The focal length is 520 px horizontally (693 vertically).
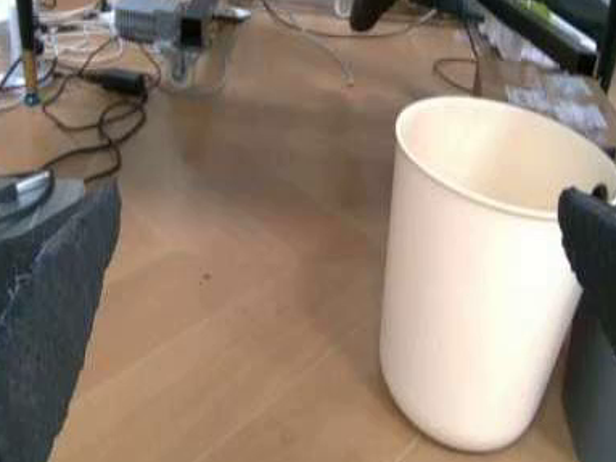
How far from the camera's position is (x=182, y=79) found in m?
1.252

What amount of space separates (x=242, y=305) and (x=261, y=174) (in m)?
0.318

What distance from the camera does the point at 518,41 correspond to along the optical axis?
1.601 m

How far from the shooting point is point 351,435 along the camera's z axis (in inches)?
23.94

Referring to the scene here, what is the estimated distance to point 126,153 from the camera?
1020mm

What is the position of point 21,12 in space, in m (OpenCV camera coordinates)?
(-0.597, -0.341, 1.039)

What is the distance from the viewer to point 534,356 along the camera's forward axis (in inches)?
20.86

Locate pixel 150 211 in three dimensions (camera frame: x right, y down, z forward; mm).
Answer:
(-271, -25, 886)

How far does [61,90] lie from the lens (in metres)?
1.206

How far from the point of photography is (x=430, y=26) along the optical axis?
76.58 inches

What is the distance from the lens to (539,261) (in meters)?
0.476

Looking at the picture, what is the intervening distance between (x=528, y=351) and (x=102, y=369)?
1.586 ft

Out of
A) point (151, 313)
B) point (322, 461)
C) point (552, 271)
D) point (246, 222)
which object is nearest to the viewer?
point (552, 271)

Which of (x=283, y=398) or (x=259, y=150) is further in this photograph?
(x=259, y=150)

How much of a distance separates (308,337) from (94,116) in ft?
2.268

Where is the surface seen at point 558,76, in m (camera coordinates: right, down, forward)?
(0.436, -0.202, 0.912)

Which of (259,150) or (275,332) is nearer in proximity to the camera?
(275,332)

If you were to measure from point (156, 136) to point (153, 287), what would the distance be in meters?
0.410

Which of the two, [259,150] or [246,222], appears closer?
[246,222]

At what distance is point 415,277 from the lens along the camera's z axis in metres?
0.541

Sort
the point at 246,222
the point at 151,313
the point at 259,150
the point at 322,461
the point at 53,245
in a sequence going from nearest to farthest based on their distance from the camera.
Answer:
the point at 53,245
the point at 322,461
the point at 151,313
the point at 246,222
the point at 259,150

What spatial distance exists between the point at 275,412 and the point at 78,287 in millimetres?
542

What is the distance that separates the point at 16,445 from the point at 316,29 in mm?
1784
